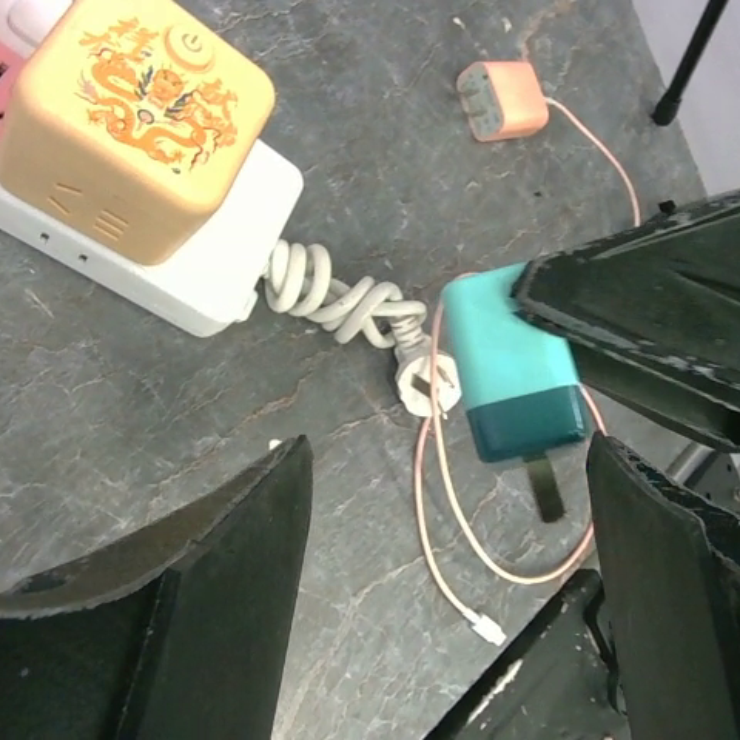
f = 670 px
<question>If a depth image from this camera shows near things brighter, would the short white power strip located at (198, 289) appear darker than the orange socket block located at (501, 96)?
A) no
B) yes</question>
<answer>A) no</answer>
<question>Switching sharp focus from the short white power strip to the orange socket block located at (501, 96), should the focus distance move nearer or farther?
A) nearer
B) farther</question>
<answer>B) farther</answer>
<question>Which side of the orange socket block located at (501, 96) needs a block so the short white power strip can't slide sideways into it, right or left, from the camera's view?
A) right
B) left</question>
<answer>B) left</answer>
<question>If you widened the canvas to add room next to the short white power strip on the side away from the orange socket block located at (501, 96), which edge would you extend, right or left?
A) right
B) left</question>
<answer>B) left</answer>
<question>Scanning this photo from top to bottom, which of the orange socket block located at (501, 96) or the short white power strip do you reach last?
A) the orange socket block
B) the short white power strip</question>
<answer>B) the short white power strip</answer>
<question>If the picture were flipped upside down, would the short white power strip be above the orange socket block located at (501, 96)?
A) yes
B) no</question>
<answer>A) yes</answer>
